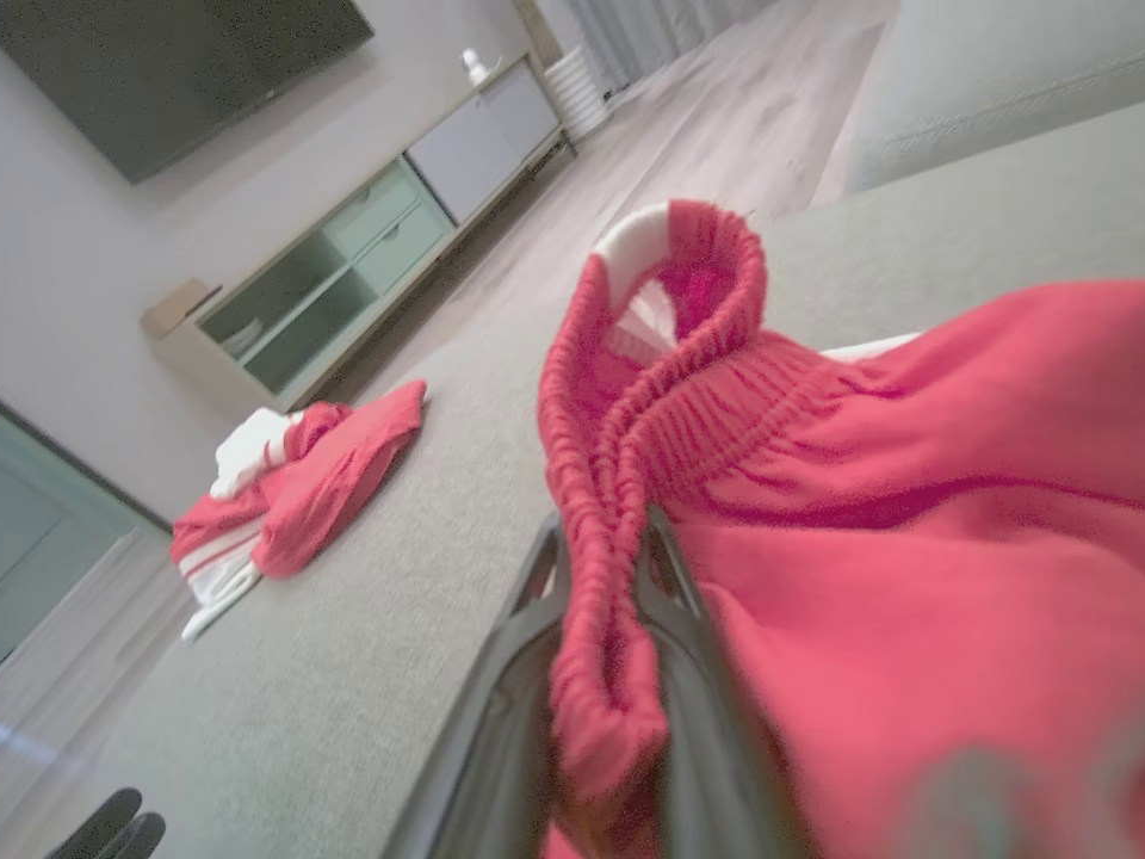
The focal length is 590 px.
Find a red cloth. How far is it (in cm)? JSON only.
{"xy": [301, 502], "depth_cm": 34.8}
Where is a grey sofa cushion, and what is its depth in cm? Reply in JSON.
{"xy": [1001, 69], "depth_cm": 38.8}
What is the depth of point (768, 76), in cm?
200.7
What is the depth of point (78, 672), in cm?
170.6
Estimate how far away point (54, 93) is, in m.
1.57
